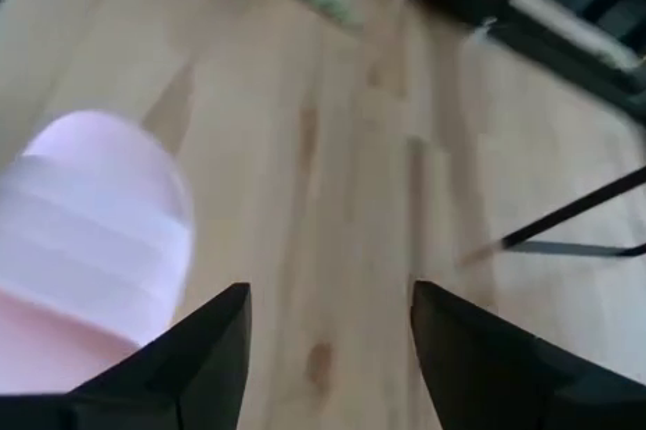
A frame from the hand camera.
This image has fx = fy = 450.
From the hand's current position, the pink slide is to the left.
Depth-wise, along the approach, the pink slide lies in front of the fingers by 5.7 cm.
